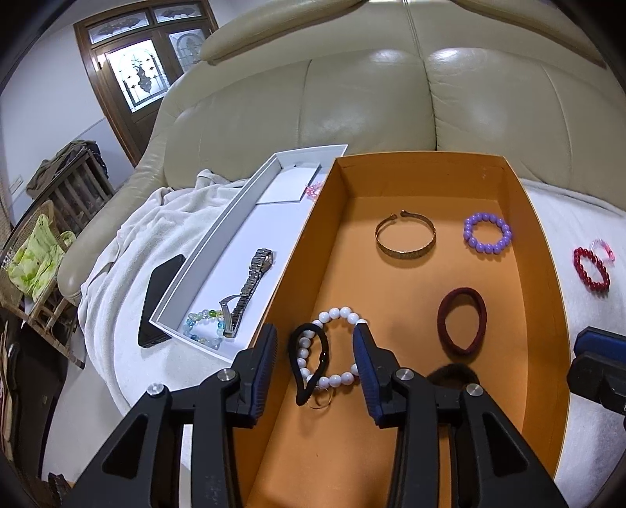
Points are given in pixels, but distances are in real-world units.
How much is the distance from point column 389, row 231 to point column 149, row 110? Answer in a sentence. I'd say 3.078 metres.
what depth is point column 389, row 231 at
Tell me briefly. Close to 0.238 metres.
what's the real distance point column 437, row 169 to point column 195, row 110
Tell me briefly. Straight line: 0.649 metres.
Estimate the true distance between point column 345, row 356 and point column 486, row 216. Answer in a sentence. It's about 0.203 metres.
